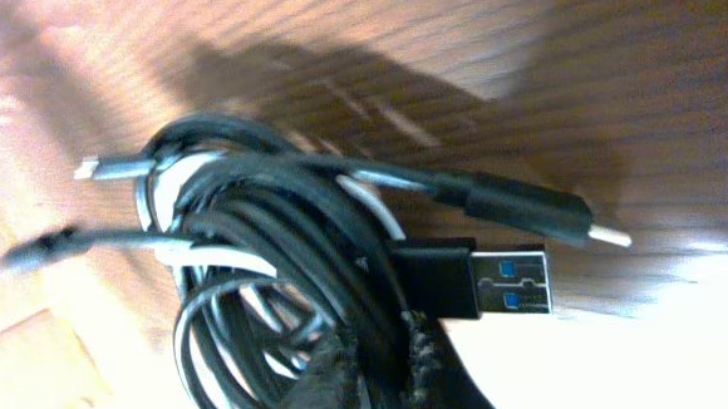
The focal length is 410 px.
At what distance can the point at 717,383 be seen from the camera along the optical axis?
75 millimetres

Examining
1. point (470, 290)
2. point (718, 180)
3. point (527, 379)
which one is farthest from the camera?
point (527, 379)

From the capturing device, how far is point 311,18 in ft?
0.318

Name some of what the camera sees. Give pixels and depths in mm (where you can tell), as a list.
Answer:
- USB plug (508, 282): 78 mm
- cables (276, 225)
- thinner plug (546, 215): 73 mm

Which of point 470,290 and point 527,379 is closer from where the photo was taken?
point 470,290

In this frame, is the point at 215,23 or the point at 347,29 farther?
the point at 215,23

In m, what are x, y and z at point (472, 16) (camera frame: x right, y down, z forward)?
(0.020, -0.035, 0.074)

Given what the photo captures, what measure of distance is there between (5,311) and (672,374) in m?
0.896

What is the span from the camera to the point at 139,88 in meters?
0.169

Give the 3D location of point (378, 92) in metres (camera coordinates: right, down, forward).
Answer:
(0.003, -0.026, 0.094)

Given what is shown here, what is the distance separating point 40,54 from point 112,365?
21.12 inches

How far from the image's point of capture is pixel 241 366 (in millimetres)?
119

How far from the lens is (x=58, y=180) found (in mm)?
325

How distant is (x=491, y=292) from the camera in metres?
0.081

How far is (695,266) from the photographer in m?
0.068

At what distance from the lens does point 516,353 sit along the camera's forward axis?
0.102m

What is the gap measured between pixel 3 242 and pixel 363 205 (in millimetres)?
834

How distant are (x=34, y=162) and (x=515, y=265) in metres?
0.417
